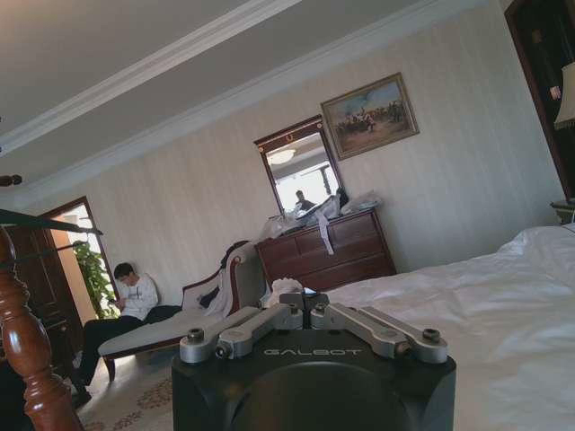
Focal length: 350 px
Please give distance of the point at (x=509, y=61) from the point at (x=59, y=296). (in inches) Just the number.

226.1

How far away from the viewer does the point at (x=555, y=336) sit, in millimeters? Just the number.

720

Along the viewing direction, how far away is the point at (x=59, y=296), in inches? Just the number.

181.6

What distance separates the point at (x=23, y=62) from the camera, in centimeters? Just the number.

242.0

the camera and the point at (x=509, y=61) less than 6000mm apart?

Yes

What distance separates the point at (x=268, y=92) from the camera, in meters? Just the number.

3.705

